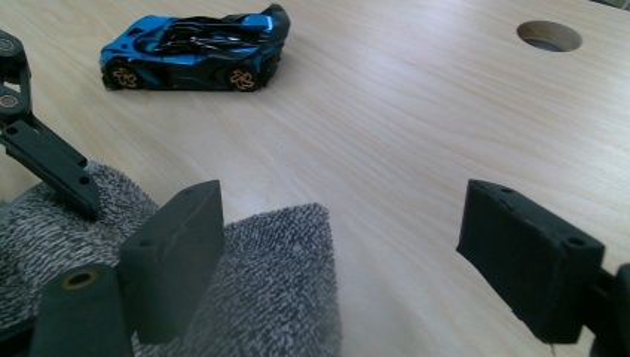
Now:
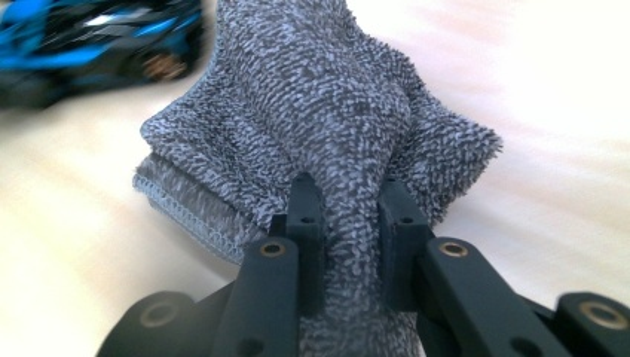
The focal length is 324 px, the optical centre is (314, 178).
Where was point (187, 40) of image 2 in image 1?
[264, 64]
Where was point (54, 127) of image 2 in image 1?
[147, 107]
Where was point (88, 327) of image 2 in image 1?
hidden
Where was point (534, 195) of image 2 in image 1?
hidden
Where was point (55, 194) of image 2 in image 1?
[138, 153]
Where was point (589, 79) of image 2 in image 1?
[573, 147]
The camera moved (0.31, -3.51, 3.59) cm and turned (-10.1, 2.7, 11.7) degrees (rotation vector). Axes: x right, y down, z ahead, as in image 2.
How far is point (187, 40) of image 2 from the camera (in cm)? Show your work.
Same point in image 1: (264, 64)
Lens distortion: small
Without the rotation = (264, 64) rotated by (10.1, -2.7, -11.7) degrees = (213, 9)
Shift in y = 9 - 40 = -31 px
Pixels from centre = 9 - 178 = -169 px
Depth = (focal length * move down - pixels from centre * move ahead) / shift = (324 * (-3.51) - (-169) * 3.59) / (-31) = (-1137.24 - (-606.71)) / (-31) = -530.53 / (-31) = 17.1 cm
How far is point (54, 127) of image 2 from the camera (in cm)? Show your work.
Same point in image 1: (147, 107)
Lens distortion: small
Without the rotation = (147, 107) rotated by (10.1, -2.7, -11.7) degrees = (101, 82)
Shift in x = 101 - 54 = 47 px
Pixels from centre = 101 - 314 = -213 px
Depth = (focal length * move right - pixels from centre * move ahead) / shift = (324 * 0.31 - (-213) * 3.59) / 47 = (100.44 - (-764.67)) / 47 = 865.11 / 47 = 18.4 cm
